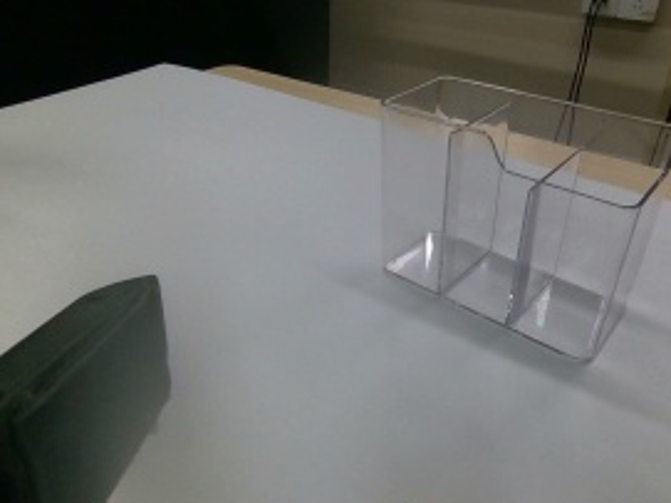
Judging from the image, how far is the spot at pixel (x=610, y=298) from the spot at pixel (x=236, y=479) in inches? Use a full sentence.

Between the spot at pixel (x=610, y=298) and the spot at pixel (x=236, y=479), the distance is 6.7 inches.

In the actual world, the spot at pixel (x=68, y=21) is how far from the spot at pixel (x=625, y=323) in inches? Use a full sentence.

The vector from the spot at pixel (x=68, y=21) to the spot at pixel (x=625, y=323) has a length of 46.3 inches.

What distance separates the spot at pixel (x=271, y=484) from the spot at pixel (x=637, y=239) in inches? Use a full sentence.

The spot at pixel (x=271, y=484) and the spot at pixel (x=637, y=239) sit about 6.9 inches from each other.

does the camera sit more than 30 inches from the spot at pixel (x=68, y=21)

Yep

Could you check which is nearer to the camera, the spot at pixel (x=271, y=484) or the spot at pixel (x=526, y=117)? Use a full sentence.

Checking the spot at pixel (x=271, y=484) against the spot at pixel (x=526, y=117), the one with less depth is the spot at pixel (x=271, y=484).

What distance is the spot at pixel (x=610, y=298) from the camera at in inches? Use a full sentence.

The camera is separated from the spot at pixel (x=610, y=298) by 8.8 inches.

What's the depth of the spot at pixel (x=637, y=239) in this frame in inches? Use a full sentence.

From the viewpoint of this photo, the spot at pixel (x=637, y=239) is 8.4 inches away.

